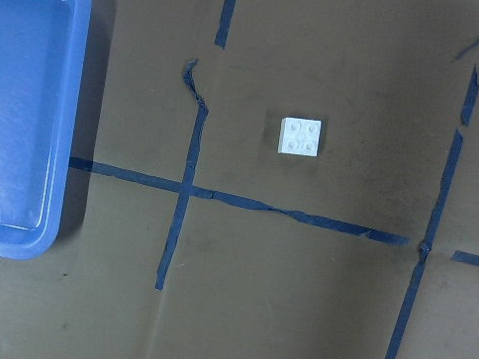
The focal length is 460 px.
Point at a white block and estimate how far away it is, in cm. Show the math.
Location: (300, 134)
Edges: (280, 134), (319, 138)
Size in the image = √((319 − 280)² + (138 − 134)²) = 39 px
Physical size ≈ 3.4 cm
Distance from the camera = focal length × physical size / size in the image = 460 × 3.4 / 39 = 40.1 cm
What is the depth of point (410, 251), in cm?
43.7
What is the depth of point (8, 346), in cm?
45.5
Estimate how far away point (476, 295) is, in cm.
44.2
